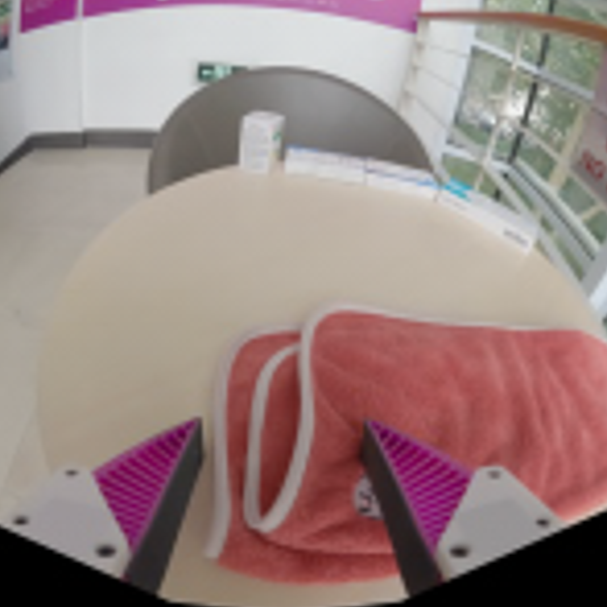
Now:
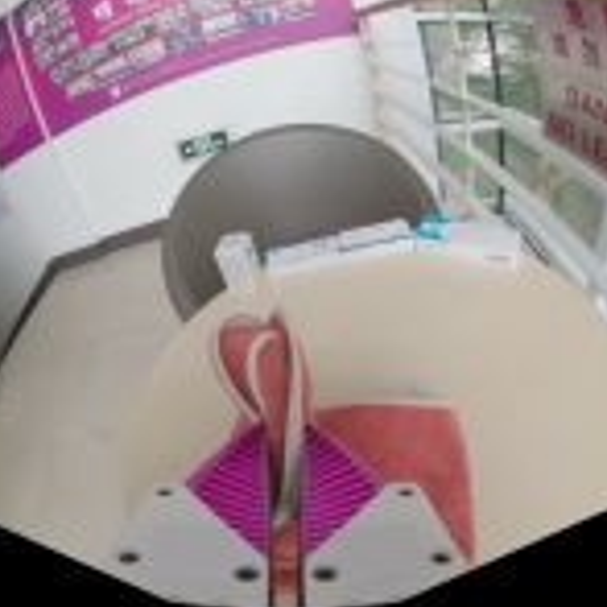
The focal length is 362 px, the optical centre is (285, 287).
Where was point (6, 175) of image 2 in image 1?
[23, 39]
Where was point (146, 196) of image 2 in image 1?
[144, 103]
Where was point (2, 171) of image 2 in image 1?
[21, 34]
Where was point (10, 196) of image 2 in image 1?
[18, 60]
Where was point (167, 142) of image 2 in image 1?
[188, 58]
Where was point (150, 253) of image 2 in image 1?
[127, 159]
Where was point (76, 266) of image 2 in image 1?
[52, 149]
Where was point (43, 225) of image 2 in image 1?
[37, 98]
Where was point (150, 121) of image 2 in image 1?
[182, 33]
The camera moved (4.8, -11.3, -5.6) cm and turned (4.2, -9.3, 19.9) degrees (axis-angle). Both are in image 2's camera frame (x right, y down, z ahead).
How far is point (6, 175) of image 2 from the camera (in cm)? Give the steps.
Match in image 1: (23, 39)
Lens distortion: too large to triangulate
Depth by eye ≈ 213.0 cm
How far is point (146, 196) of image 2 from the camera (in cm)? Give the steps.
Match in image 1: (144, 103)
Lens distortion: too large to triangulate
Depth by eye ≈ 238.8 cm
